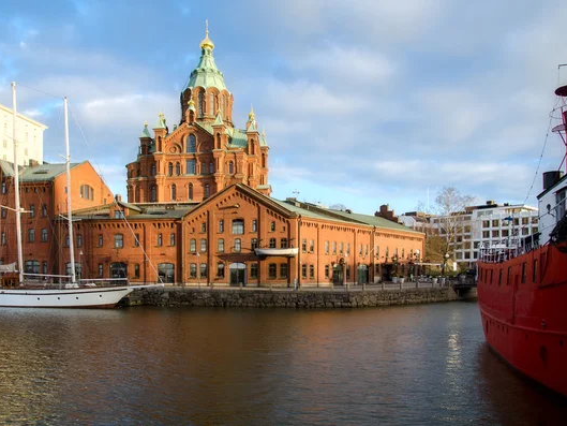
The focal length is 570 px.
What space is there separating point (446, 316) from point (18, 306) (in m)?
42.7

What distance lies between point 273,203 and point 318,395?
42.8 meters

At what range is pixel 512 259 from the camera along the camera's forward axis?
87.0ft

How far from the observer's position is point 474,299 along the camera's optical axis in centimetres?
7481

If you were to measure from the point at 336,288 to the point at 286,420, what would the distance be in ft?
144

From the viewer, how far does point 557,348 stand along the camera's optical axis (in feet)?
64.5

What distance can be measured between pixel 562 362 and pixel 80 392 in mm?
18851

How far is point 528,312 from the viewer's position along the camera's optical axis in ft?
73.6

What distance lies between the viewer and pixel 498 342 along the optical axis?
96.2ft

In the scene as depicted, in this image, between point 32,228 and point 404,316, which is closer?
point 404,316

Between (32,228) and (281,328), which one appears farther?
(32,228)

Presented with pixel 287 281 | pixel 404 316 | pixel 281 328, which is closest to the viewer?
pixel 281 328

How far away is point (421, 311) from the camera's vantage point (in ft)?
183

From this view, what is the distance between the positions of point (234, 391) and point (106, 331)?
19.6 meters

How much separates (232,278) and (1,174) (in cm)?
3429

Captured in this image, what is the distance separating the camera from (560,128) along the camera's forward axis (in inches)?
1135

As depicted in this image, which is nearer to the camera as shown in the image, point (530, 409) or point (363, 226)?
point (530, 409)

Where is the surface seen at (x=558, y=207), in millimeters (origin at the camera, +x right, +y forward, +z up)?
(11599, 23868, 224)

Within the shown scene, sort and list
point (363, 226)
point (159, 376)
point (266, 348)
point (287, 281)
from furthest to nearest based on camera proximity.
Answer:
point (363, 226) → point (287, 281) → point (266, 348) → point (159, 376)

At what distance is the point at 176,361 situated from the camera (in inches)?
1178

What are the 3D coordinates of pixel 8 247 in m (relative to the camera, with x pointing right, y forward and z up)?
(-36.02, 73.77, -4.49)

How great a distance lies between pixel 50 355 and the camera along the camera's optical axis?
103 feet

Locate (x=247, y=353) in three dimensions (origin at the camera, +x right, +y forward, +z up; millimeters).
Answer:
(-2057, 31880, -7921)
